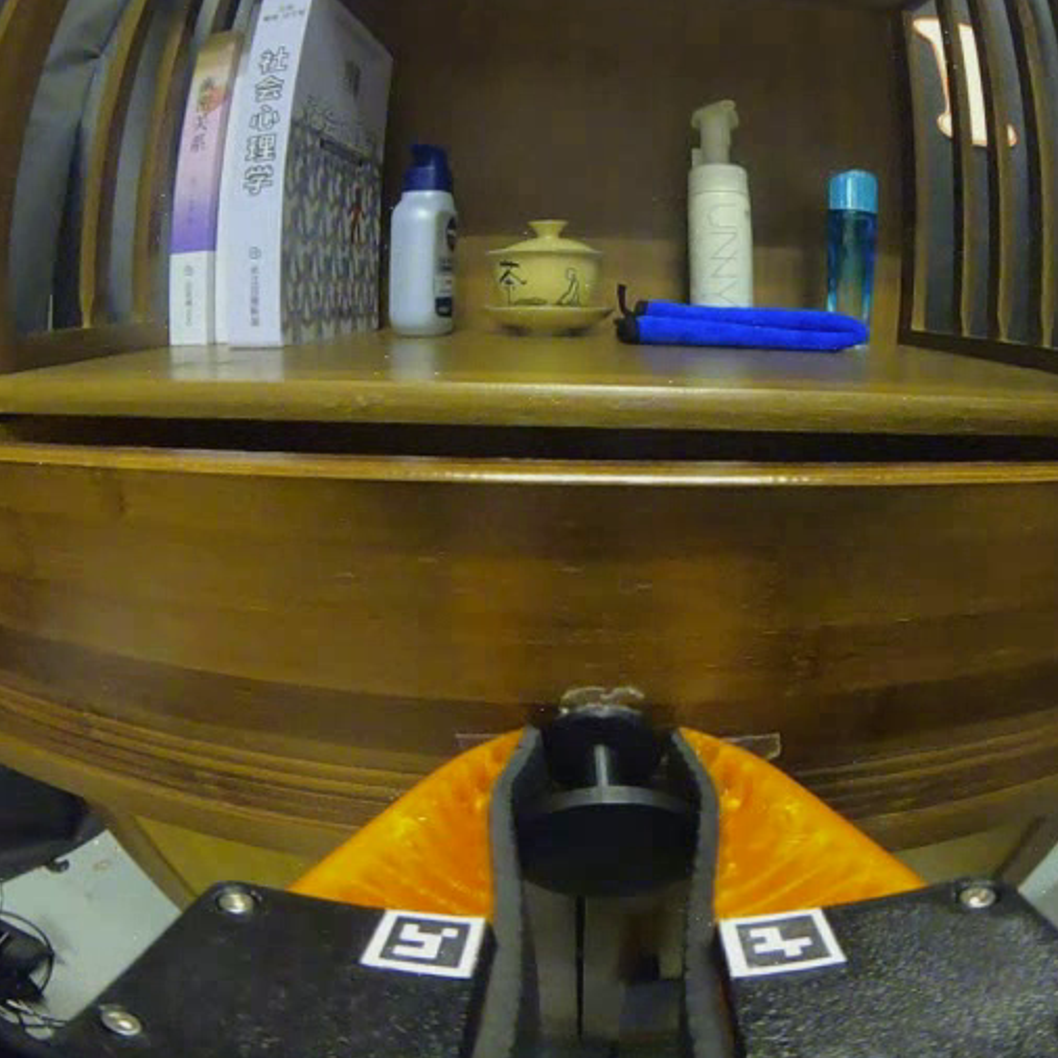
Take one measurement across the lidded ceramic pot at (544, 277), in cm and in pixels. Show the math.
Actual size ≈ 6.9 cm
Edge pixels: (492, 278), (605, 278)
Size in pixels = 605 − 492 = 113 px
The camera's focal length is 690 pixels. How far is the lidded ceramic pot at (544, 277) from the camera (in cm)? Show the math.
Depth = focal length × actual size ÷ size in pixels = 690 × 6.9 ÷ 113 = 42.1 cm
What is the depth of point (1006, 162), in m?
0.34
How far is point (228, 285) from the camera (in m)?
0.31
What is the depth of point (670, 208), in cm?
49.0
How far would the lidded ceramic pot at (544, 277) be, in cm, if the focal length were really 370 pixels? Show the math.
Depth = focal length × actual size ÷ size in pixels = 370 × 6.9 ÷ 113 = 22.6 cm
